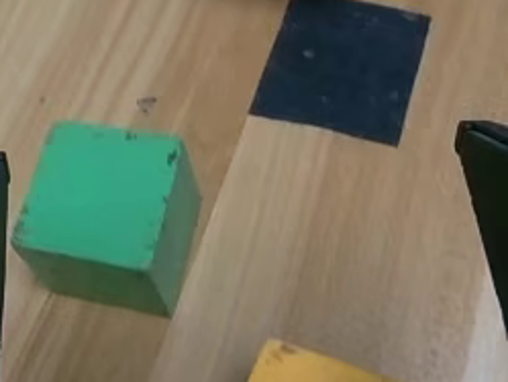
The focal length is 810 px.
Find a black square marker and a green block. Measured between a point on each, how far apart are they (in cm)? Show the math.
Black square marker: at (347, 56), depth ≈ 26.6 cm
Green block: at (111, 209), depth ≈ 21.1 cm
Gap in the image plane ≈ 8.9 cm
Depth gap = 26.6 - 21.1 = 5.5 cm
Total distance = √(gap in the image plane² + depth gap²) = √(8.9² + 5.5²) = 10.5 cm
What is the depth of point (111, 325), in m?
0.240
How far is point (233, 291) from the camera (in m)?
0.240
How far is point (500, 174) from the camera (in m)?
0.107
